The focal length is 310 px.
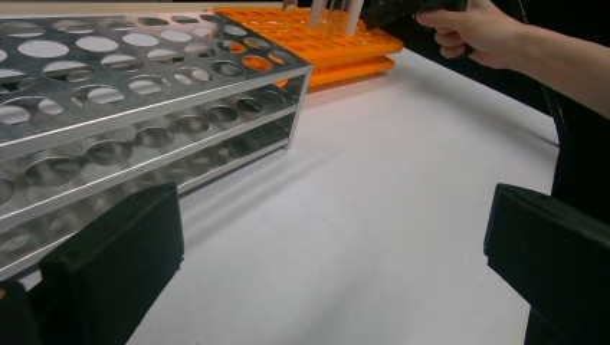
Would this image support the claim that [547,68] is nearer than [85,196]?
No

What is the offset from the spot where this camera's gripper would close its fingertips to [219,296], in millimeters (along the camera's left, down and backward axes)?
(52, 54, -41)

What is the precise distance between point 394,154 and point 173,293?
8.75 inches

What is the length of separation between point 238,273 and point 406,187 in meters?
0.160

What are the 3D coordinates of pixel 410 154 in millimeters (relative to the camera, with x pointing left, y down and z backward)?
(-103, -18, -304)

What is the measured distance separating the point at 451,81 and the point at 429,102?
0.126 meters

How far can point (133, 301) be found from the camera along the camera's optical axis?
0.066 meters

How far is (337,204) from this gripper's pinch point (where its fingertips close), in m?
0.114

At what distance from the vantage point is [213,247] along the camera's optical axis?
174 mm

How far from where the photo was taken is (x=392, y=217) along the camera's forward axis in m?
0.231

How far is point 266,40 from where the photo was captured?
8.86 inches

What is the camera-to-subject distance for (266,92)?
228mm

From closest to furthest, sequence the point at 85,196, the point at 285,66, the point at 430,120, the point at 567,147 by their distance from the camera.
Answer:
the point at 85,196 < the point at 285,66 < the point at 430,120 < the point at 567,147

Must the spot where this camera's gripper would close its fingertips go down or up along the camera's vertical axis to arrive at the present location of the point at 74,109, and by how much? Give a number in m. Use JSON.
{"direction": "up", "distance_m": 0.031}

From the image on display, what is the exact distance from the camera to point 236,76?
0.172 metres

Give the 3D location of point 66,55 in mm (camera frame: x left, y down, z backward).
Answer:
(111, -55, -144)

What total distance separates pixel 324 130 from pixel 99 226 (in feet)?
0.806

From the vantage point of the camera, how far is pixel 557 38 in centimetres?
34.9

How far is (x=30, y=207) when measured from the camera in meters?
0.118

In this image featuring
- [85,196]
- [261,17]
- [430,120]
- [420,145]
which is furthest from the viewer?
[430,120]

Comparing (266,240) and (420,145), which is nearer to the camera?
(266,240)

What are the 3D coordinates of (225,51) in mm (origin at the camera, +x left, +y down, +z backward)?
(50, -75, -193)

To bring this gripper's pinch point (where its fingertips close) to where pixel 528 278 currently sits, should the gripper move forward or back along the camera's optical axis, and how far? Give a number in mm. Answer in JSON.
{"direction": "back", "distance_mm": 41}

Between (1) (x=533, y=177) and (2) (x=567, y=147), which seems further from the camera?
(2) (x=567, y=147)

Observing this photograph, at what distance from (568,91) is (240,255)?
412mm

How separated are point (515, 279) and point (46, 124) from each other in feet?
0.502

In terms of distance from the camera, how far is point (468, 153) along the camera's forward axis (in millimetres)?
336
